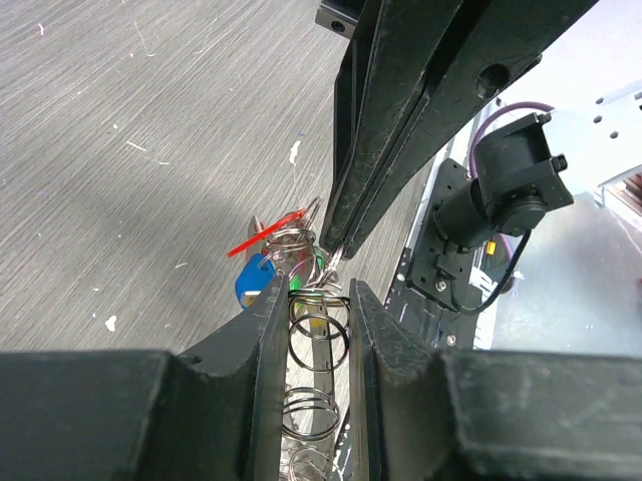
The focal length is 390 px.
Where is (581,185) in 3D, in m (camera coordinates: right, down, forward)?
(0.213, -0.046, 0.318)

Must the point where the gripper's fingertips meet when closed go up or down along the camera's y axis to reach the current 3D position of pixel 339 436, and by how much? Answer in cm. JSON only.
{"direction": "down", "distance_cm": 13.8}

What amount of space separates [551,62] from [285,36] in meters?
0.392

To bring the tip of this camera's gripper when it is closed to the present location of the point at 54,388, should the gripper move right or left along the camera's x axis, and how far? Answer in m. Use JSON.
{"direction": "left", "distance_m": 0.020}

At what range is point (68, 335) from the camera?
0.263 meters

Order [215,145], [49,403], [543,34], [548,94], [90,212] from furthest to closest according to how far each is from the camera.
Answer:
[548,94] → [215,145] → [90,212] → [543,34] → [49,403]

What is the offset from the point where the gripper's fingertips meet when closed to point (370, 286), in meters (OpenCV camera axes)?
(0.050, 0.026, 0.233)

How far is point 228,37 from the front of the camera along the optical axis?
1.437ft

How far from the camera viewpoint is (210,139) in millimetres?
373

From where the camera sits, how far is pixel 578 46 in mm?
538

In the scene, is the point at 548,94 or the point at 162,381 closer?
the point at 162,381

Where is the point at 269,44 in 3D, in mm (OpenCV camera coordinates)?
(-61, -234, 462)

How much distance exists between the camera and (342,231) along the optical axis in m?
0.143

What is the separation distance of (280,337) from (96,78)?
36.4 centimetres

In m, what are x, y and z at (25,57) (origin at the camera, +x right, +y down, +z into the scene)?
(-0.249, -0.156, 0.328)

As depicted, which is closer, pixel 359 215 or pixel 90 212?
pixel 359 215

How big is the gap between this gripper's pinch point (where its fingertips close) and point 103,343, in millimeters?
198

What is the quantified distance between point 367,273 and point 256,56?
275 millimetres

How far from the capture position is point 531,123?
334 mm

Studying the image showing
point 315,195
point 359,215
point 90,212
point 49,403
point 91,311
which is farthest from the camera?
point 315,195

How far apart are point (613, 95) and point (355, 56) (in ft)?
0.868

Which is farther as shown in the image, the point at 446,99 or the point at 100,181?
the point at 100,181

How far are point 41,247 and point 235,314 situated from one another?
146 millimetres

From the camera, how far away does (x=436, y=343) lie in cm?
38.5

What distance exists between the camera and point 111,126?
336mm

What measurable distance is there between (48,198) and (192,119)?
0.470 ft

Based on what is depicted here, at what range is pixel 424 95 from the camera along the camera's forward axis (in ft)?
0.379
